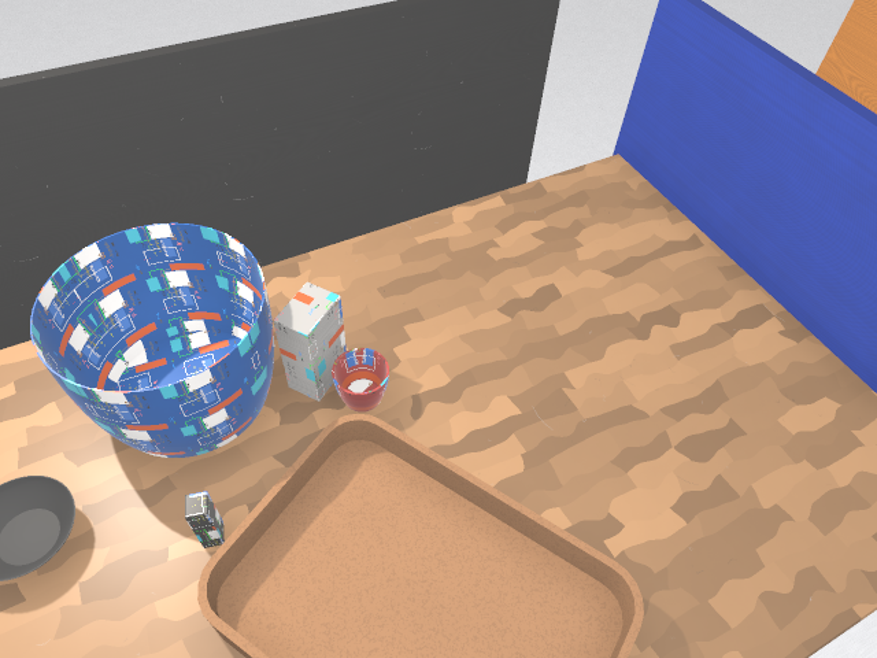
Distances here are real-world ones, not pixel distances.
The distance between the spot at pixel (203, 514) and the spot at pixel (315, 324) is 21.6 cm.
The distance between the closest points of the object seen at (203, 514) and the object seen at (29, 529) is 11.7 cm.
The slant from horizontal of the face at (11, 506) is 44°.
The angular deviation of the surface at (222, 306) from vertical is 12°.
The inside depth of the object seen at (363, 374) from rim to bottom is 5.1 cm.
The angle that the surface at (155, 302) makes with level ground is 80°.
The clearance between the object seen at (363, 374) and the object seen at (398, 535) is 2.4 cm.
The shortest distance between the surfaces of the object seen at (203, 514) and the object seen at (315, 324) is 17.2 cm.
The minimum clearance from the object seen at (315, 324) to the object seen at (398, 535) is 6.2 cm.
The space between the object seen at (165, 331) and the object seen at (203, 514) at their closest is 6.7 cm.
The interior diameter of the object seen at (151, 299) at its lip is 22.1 cm.
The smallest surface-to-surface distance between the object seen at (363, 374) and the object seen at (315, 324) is 0.8 cm.
